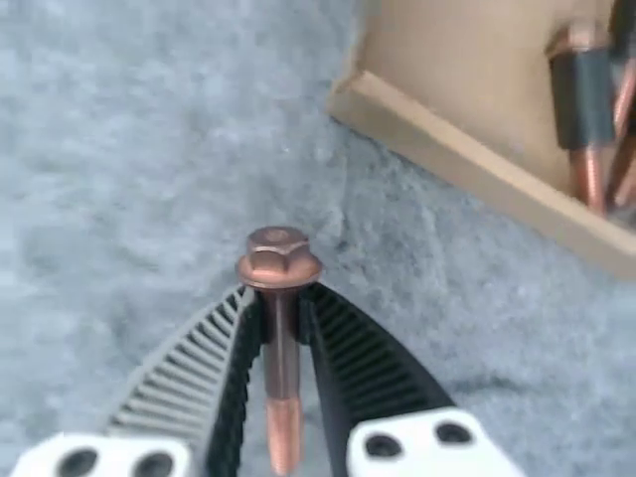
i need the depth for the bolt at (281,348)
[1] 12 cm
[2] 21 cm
[1]
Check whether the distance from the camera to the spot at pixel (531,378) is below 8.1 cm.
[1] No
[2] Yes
[1]
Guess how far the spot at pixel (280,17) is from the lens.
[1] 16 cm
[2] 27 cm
[1]
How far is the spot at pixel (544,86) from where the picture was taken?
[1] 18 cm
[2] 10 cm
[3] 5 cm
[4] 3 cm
[1]
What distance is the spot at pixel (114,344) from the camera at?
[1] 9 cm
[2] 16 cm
[2]
